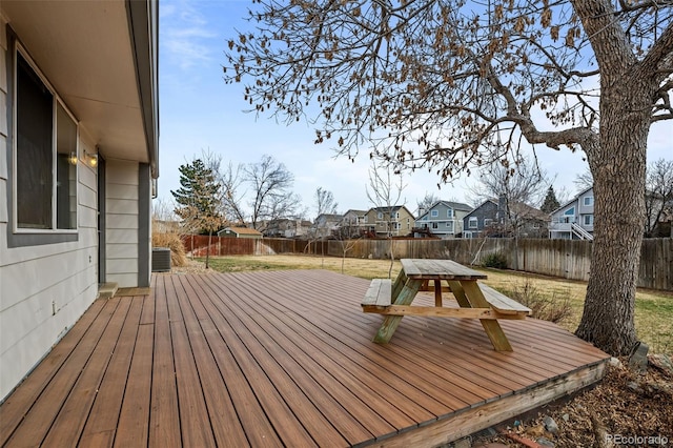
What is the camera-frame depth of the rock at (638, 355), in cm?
279.1
